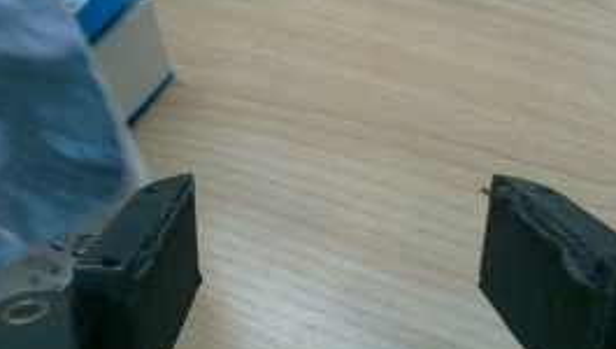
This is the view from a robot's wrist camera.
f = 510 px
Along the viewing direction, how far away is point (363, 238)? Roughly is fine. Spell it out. six inches
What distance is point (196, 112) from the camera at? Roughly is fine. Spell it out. eight inches
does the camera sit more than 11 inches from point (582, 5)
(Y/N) N
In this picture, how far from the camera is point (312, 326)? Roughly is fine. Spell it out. six inches
